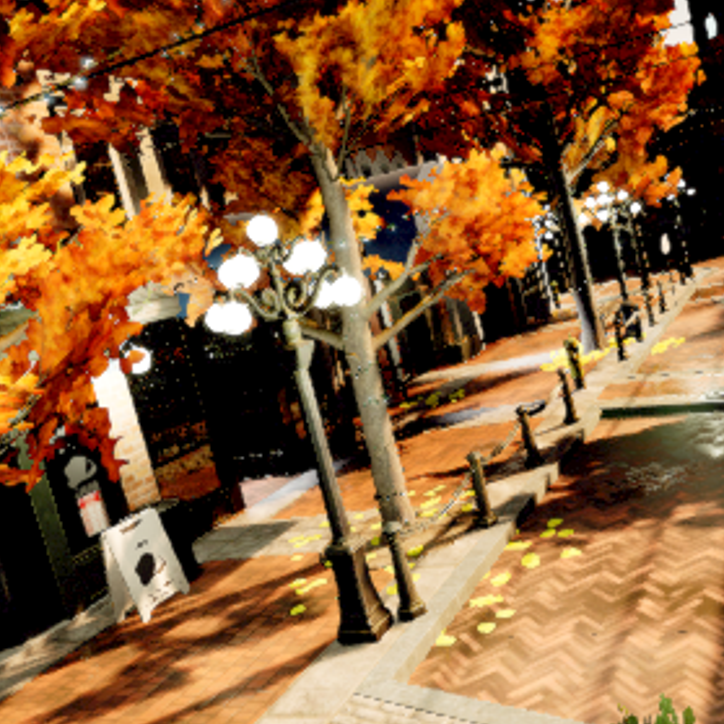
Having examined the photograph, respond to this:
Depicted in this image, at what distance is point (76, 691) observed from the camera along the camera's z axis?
8038mm

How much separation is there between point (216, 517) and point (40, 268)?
8.66m

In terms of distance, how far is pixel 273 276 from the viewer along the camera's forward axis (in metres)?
7.00

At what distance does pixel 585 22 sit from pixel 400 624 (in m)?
12.5

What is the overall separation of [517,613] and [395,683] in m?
1.43

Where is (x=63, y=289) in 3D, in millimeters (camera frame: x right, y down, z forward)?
(-1297, -328, 3984)

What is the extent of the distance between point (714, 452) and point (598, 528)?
7.86ft

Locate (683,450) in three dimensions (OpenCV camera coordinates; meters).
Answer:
(4.24, 1.16, 10.34)

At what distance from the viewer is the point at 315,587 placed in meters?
8.89

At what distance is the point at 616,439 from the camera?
38.1 ft

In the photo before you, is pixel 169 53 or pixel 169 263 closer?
pixel 169 263

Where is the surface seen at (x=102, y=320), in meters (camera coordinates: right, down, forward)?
(-1.10, -0.18, 3.87)

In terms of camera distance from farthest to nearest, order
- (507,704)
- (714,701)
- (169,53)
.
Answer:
1. (169,53)
2. (507,704)
3. (714,701)

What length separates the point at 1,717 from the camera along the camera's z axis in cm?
797

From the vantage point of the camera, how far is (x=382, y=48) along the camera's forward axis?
27.8 feet

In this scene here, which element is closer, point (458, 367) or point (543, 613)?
point (543, 613)

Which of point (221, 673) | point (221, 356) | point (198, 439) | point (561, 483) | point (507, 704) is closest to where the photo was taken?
point (507, 704)

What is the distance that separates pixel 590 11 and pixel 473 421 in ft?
26.4

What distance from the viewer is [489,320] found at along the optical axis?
25799mm

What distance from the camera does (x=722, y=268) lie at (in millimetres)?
29798

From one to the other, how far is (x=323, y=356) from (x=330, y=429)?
51.3 inches

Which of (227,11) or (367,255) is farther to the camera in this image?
(367,255)

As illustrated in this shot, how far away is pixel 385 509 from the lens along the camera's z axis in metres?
9.50
